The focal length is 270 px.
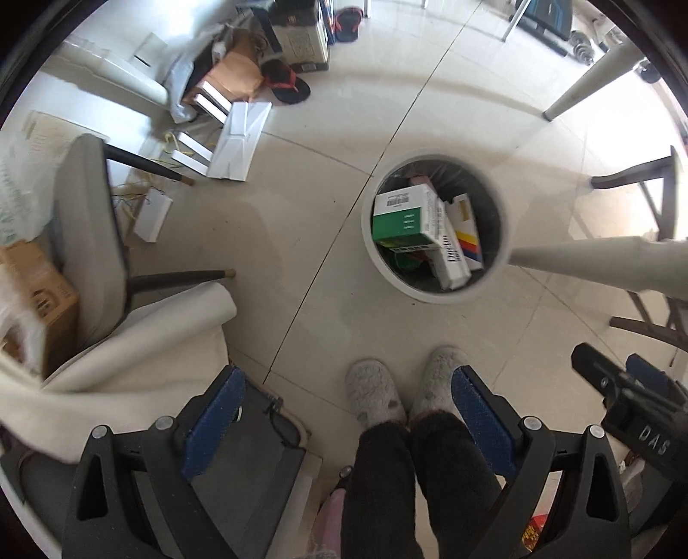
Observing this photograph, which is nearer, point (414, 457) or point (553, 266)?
point (553, 266)

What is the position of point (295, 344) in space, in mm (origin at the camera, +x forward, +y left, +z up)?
(693, 140, -139)

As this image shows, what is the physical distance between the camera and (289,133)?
0.631m

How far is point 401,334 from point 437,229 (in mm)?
357

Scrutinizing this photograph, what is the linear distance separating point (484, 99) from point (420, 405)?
2.957ft

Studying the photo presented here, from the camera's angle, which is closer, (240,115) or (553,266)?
(553,266)

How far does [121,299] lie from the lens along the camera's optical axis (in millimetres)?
290

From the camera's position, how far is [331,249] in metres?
0.657

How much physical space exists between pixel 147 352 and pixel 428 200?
1.740 feet

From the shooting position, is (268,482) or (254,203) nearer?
(268,482)

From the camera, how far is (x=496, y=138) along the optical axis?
578 mm

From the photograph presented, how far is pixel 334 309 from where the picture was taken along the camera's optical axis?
2.209 ft

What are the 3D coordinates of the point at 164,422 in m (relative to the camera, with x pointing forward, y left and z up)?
(0.069, 0.065, -0.046)

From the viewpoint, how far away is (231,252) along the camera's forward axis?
68.1cm

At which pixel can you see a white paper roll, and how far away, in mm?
(142, 339), 358 mm

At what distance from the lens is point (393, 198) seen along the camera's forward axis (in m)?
0.372

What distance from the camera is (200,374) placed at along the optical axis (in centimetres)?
50.2

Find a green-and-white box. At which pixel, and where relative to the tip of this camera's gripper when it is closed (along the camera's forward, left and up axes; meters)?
[402,217], offset (0.228, -0.078, 0.141)

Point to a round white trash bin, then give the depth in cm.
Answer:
(369, 232), 38.5 cm

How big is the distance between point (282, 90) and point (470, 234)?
2.173 ft

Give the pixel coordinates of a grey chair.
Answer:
[86,232]
